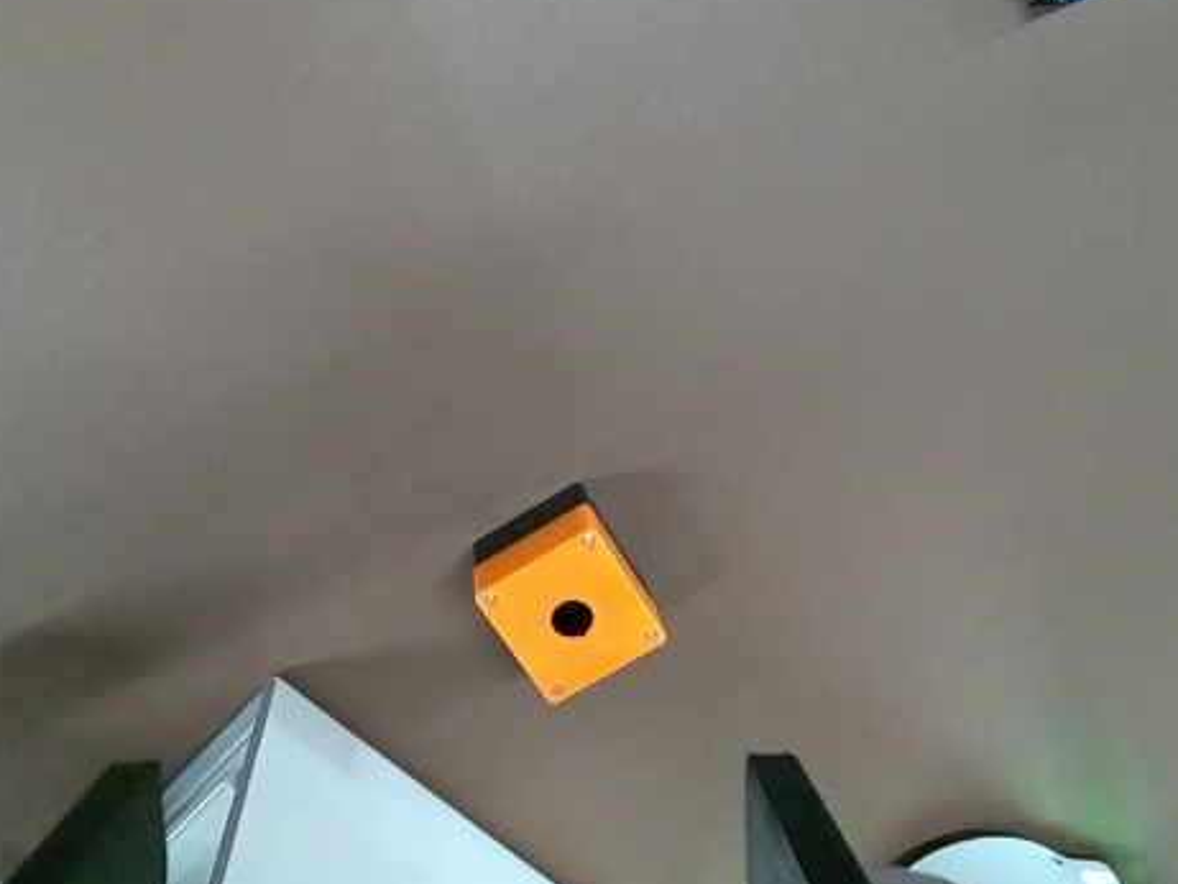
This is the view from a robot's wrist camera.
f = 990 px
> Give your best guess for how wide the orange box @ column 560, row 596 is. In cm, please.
About 7.5 centimeters across.
